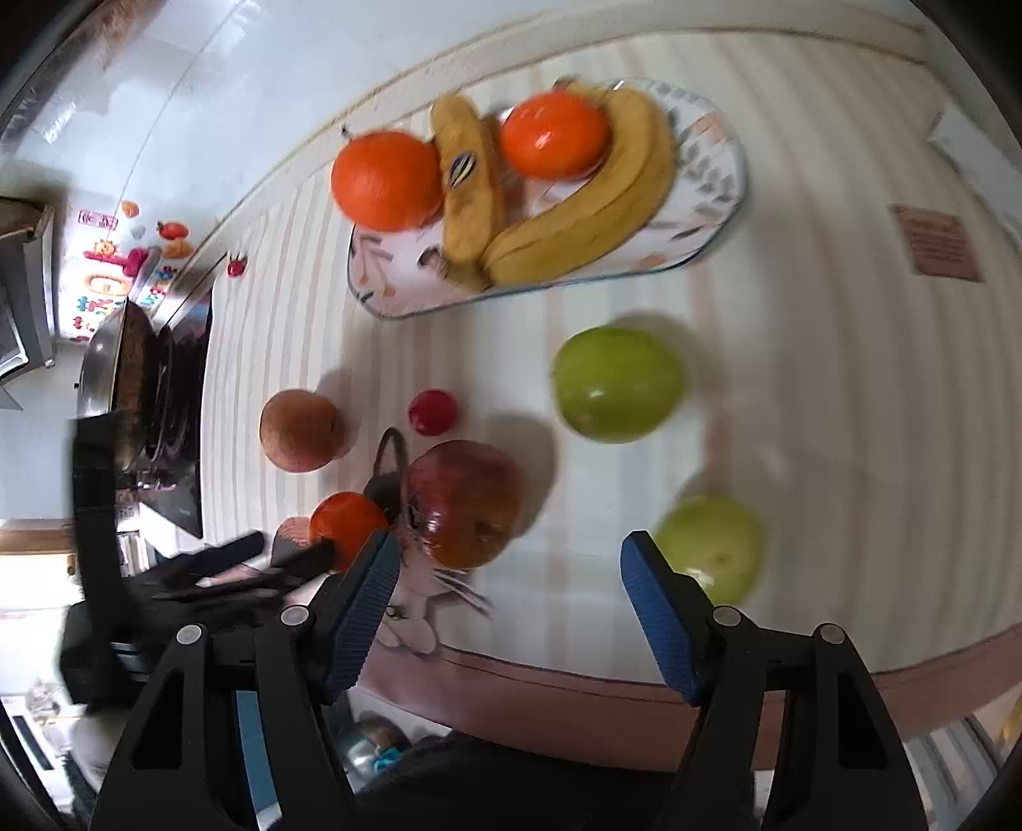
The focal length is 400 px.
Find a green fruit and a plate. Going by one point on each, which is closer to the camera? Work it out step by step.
Green fruit: at (619, 382), depth ≈ 15.6 cm
Plate: at (395, 272), depth ≈ 26.6 cm
Depths: 15.6 < 26.6
Closer to the camera: green fruit
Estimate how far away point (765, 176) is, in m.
0.16
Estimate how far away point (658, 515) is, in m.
0.19
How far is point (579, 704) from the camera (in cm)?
19.7
